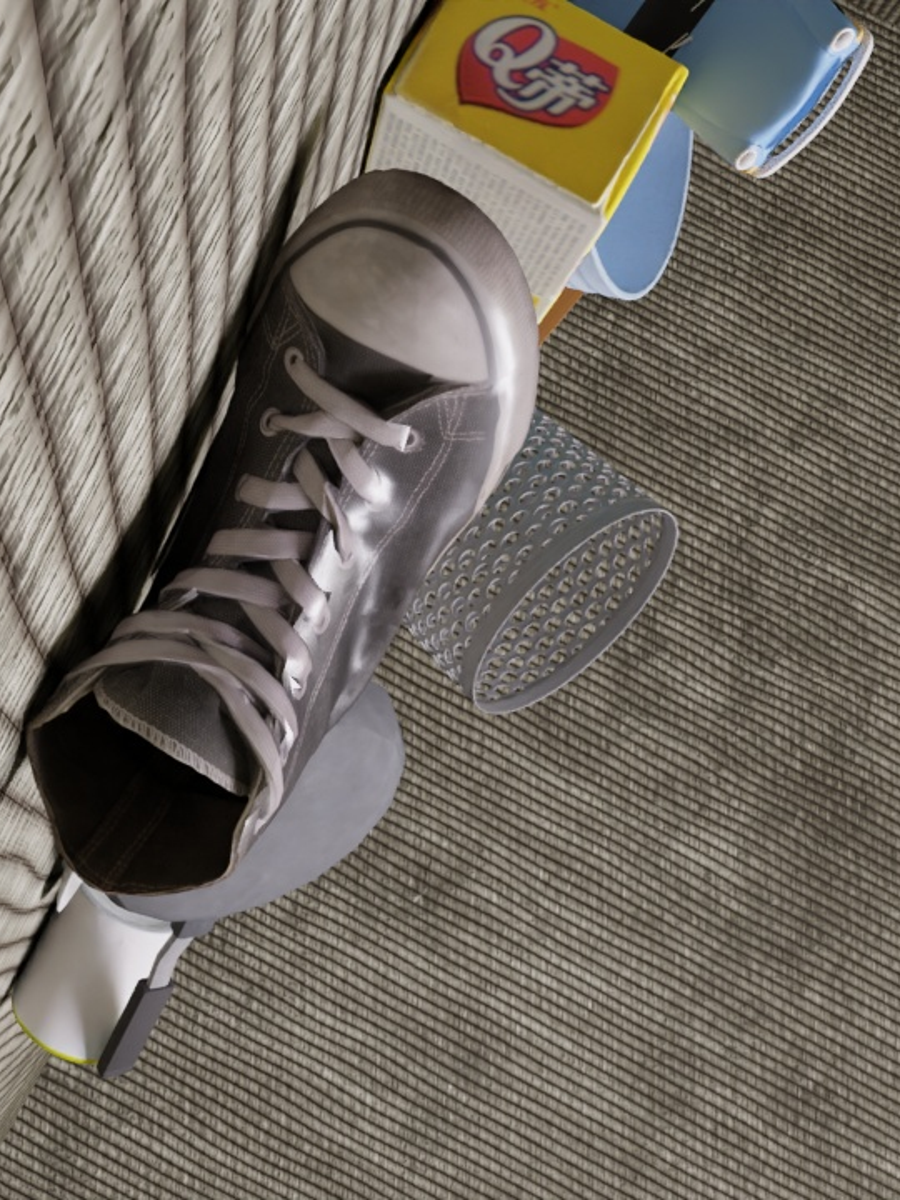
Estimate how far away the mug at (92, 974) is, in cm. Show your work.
Edges: (122, 910), (44, 1050)
Actual size ~ 10.0 cm
Size in pixels = sqrt((122 - 44)**2 + (1050 - 910)**2) = 160 px
Focal length ~ 1530 px
Depth = focal length * actual size / size in pixels = 1530 * 10.0 / 160 = 95.6 cm
